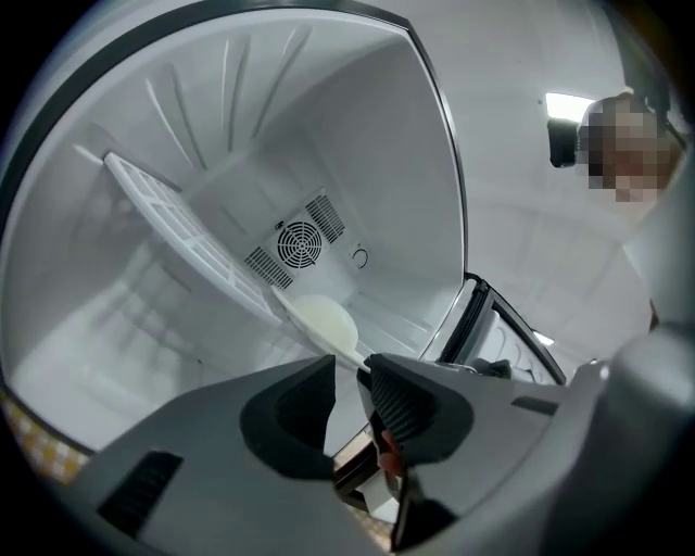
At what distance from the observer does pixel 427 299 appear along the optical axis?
0.944ft

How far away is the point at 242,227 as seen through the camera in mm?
211

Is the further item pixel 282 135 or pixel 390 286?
pixel 390 286

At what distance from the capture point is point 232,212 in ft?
0.643

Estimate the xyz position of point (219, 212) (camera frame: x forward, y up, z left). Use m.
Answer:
(0.185, 0.091, 0.181)

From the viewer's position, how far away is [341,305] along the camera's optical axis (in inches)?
14.67

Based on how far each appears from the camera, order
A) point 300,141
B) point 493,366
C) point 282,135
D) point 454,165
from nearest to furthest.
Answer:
point 493,366, point 454,165, point 282,135, point 300,141

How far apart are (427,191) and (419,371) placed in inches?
8.28

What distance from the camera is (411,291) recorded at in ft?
1.029

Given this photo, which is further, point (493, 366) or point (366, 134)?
point (366, 134)

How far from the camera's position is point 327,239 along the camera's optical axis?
30.8 centimetres

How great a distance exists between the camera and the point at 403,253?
32.1cm

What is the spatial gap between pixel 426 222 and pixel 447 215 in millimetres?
37

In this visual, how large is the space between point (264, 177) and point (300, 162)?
66mm

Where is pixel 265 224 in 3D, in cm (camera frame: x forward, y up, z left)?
(23.1, 8.3, 13.0)

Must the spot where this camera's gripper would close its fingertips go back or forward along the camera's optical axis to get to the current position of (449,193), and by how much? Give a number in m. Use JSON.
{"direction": "forward", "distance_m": 0.063}

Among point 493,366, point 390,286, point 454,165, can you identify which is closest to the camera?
point 493,366

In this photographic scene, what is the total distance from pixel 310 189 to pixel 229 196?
12.8 centimetres

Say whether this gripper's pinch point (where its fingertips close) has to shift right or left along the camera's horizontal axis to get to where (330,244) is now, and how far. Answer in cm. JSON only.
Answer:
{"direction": "left", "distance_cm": 4.5}

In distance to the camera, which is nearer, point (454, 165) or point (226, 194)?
point (454, 165)

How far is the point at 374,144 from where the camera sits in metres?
0.179

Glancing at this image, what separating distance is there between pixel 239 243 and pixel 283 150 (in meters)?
0.161

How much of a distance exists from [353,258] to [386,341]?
0.609ft

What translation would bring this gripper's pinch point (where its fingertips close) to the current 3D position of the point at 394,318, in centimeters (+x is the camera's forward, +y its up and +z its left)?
(18.3, -2.3, -7.5)

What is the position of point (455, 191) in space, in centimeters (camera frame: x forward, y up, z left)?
(16.5, 10.4, -12.8)

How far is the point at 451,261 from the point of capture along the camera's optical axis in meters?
0.250

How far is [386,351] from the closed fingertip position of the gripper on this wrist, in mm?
175
